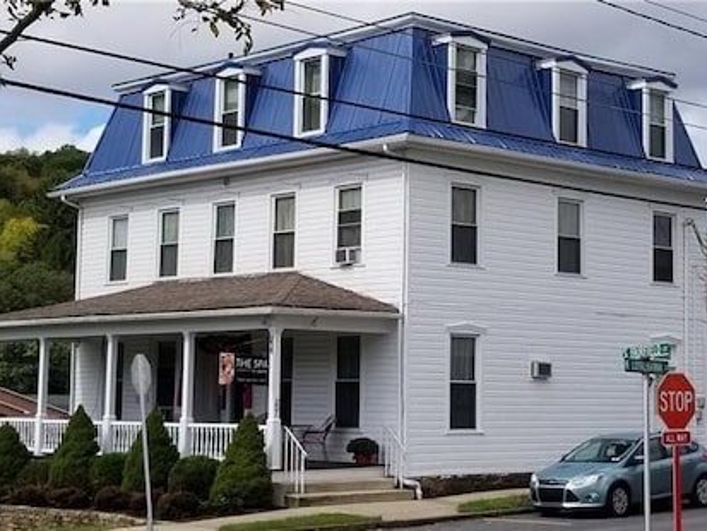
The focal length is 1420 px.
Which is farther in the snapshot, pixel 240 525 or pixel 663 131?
pixel 663 131

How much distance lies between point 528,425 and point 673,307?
541 cm

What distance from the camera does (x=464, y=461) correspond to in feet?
91.5

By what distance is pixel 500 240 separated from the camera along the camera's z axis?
28.8 metres

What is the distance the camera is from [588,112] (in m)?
30.9

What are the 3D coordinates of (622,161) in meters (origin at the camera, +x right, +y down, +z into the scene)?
(5.89, -2.27, 30.93)

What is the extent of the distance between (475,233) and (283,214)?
14.0ft

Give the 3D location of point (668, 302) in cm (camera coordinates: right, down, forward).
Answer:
(718, 84, 3212)

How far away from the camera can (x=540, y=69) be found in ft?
100.0

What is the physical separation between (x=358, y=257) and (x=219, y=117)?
560 centimetres

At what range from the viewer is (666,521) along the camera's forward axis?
77.6 feet

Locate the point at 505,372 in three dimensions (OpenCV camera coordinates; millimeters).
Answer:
(3093, 2173, 28729)

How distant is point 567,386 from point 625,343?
2.15 metres

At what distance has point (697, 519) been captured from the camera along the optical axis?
23558 millimetres

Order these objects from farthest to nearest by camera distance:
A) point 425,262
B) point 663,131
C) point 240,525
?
1. point 663,131
2. point 425,262
3. point 240,525

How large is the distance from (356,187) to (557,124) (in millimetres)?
4830

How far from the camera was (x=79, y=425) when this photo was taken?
27.8 metres

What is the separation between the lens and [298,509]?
24478mm

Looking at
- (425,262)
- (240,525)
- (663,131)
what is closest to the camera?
(240,525)

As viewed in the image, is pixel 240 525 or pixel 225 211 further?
pixel 225 211

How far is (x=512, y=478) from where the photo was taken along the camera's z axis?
28.6 meters

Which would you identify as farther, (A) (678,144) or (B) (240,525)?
(A) (678,144)

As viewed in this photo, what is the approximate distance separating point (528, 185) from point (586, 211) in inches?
70.1
